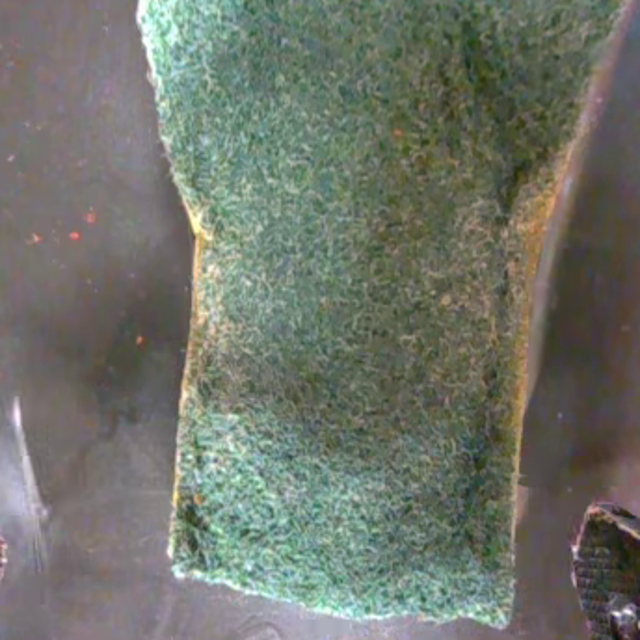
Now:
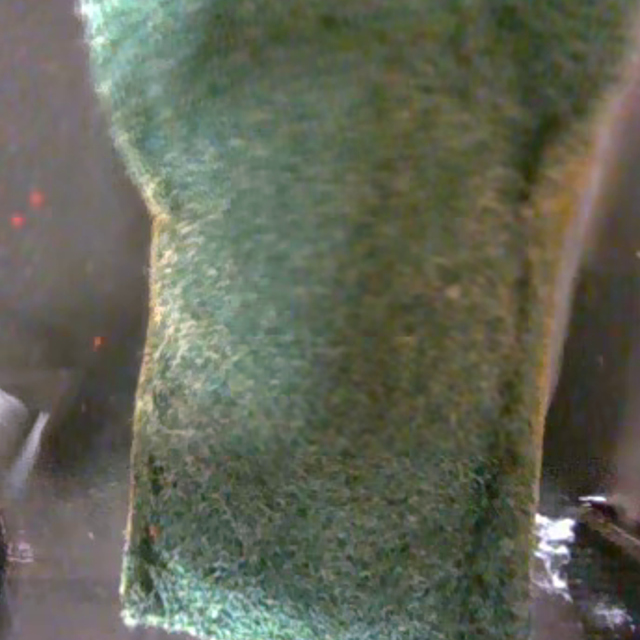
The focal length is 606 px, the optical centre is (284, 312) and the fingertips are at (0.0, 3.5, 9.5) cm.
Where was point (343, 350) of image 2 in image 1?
[357, 347]
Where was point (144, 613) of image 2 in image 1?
[190, 567]
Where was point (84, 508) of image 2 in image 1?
[112, 496]
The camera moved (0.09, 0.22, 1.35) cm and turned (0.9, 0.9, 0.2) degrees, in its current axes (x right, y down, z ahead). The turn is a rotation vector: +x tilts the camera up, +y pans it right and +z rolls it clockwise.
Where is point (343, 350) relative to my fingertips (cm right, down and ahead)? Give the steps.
In image 1: (357, 347)
Lens distortion: small
Corrected for the turn = (357, 347) rotated by (-0.9, -0.9, -0.2) degrees = (348, 356)
Parallax in y = 356 - 350 = 6 px, too small to triangulate
Depth by eye: about 6.6 cm
Right of the camera = (x - centre x) * depth / focal length = (343 - 284) * 6.6 / 606 = 0.6 cm
Down from the camera = (y - centre y) * depth / focal length = (350 - 312) * 6.6 / 606 = 0.4 cm
From the fingertips = (right, down, depth) - fingertips = (0.6, 0.4, 6.6) - (0.0, 3.5, 9.5) = (0.6, -3.1, -2.9) cm
Between the fingers? no
